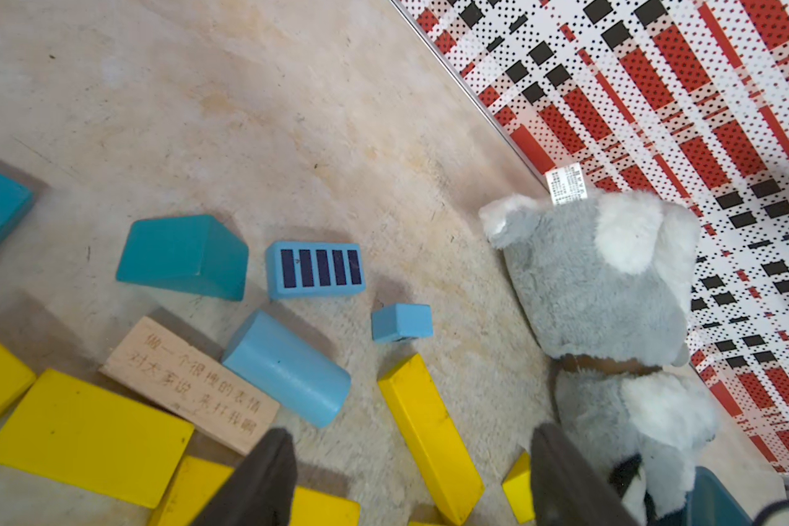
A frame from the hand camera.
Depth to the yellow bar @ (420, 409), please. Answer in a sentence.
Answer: The camera is 25.7 centimeters from the yellow bar @ (420, 409).
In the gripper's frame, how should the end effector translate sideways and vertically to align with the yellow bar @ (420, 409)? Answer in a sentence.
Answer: To line the gripper up with the yellow bar @ (420, 409) in its own frame, it should move 0.6 centimeters right and 13.0 centimeters down.
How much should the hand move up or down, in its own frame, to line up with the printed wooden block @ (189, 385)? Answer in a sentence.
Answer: For the arm to point straight at the printed wooden block @ (189, 385), its up/down shift in the tool frame is 6.1 centimeters down.
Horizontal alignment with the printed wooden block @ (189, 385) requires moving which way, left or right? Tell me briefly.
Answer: Should be left.
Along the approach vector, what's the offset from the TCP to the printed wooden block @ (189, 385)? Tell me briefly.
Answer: Around 7.1 centimeters forward.
